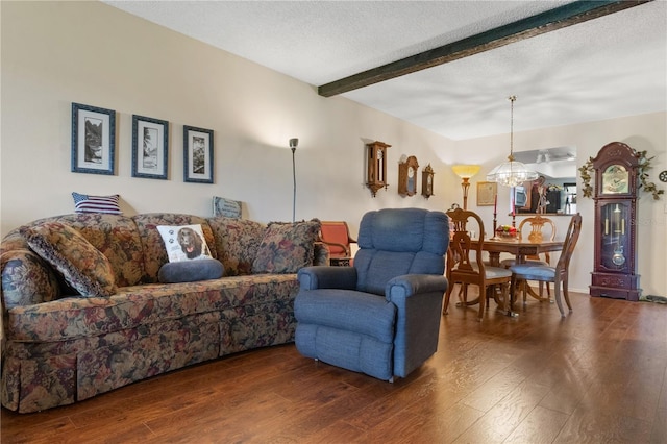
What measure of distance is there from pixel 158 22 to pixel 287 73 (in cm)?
138

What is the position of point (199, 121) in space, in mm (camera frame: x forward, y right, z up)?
(3445, -1222, 918)

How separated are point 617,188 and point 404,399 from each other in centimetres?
475

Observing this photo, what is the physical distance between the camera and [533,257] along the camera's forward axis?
519 centimetres

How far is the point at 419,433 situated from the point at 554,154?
561 cm

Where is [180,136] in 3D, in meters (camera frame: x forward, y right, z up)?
(3.33, -1.35, 0.76)

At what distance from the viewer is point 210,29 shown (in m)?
3.19

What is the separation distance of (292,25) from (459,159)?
469cm

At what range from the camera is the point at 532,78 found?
158 inches

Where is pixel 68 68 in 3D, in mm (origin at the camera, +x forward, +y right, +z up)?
(2691, -1891, 1096)

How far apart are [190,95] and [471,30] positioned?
248cm

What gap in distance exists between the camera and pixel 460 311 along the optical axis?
4.00m

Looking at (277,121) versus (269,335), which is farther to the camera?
(277,121)

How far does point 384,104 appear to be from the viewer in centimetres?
511

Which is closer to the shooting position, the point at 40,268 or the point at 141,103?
the point at 40,268

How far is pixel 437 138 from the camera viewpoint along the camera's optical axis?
6.51 m

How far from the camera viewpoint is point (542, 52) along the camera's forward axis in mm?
3439

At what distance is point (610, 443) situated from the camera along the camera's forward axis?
1568 millimetres

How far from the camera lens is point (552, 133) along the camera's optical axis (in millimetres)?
5777

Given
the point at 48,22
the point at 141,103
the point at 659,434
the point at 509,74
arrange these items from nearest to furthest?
the point at 659,434, the point at 48,22, the point at 141,103, the point at 509,74

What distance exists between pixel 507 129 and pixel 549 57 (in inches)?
105

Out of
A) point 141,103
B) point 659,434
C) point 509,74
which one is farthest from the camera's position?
point 509,74

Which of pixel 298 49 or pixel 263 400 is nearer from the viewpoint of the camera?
pixel 263 400
